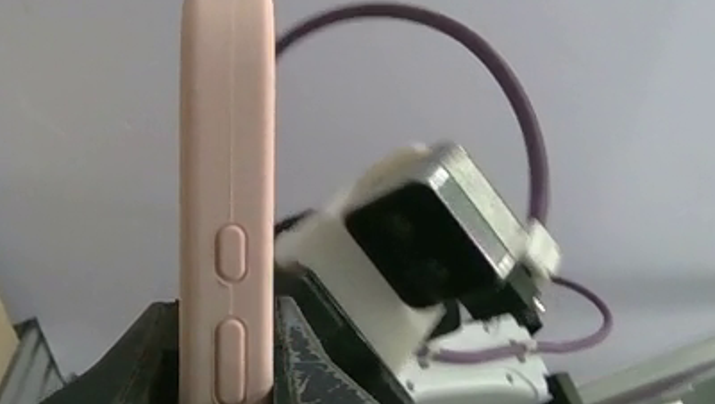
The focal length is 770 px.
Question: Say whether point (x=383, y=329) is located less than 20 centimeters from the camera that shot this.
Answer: no

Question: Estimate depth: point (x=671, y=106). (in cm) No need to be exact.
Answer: Depth: 84 centimeters.

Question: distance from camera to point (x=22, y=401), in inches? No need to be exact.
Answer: Close to 26 inches.

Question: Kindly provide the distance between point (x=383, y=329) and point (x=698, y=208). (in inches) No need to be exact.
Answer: Looks like 28 inches.

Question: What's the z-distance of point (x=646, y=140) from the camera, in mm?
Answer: Roughly 846 millimeters from the viewpoint.

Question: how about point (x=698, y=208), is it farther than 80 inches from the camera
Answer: no

